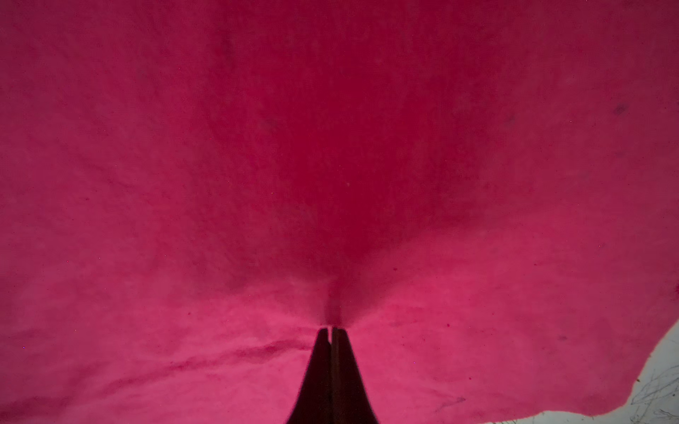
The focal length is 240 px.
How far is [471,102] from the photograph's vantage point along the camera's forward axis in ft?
0.227

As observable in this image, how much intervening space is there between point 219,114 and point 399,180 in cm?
5.7

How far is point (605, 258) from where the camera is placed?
101mm

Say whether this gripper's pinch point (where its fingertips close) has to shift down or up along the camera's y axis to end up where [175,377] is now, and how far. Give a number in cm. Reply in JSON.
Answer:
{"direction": "down", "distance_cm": 2.6}

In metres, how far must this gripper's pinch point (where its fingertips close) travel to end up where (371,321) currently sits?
0.021

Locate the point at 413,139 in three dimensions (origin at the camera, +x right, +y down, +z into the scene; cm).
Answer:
(2.4, -2.0, 7.3)

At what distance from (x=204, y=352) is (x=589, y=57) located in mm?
169

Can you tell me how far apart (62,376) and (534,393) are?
0.835ft

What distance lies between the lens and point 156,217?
0.254 ft

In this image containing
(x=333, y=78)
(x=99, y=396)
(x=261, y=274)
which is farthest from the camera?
(x=99, y=396)

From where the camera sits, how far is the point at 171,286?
9.0 centimetres

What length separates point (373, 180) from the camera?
0.078 metres

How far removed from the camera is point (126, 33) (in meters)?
0.056

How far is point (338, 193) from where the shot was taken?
0.079 metres

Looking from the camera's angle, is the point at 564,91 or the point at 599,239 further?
the point at 599,239

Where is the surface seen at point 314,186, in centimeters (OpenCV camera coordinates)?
(-0.6, -0.7, 7.7)

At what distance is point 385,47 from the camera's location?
0.062 metres

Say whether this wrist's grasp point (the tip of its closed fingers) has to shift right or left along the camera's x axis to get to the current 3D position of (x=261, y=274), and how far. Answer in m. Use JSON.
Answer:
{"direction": "left", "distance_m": 0.028}

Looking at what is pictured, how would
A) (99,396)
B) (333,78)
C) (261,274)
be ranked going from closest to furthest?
(333,78) → (261,274) → (99,396)

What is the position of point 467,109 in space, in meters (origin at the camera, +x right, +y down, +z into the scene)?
(0.039, -0.027, 0.070)

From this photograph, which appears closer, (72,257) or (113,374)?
(72,257)

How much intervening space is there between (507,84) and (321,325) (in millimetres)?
106

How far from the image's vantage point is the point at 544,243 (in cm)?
9.5

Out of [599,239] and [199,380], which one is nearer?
[599,239]

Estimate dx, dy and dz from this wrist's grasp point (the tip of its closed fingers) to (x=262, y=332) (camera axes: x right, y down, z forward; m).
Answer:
(-0.032, 0.001, 0.010)

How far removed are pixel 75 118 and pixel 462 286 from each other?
14.0cm

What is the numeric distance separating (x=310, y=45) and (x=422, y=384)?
0.162m
